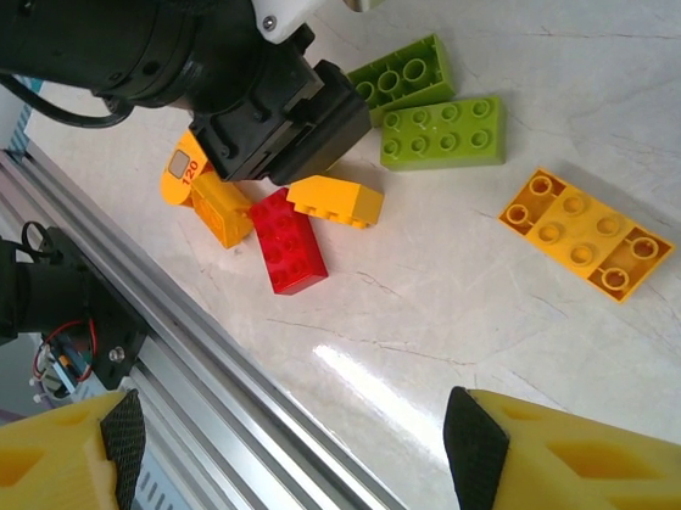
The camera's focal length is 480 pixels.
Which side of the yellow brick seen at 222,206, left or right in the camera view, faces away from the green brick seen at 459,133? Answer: left
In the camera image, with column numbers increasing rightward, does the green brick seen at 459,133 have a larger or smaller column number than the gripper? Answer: larger
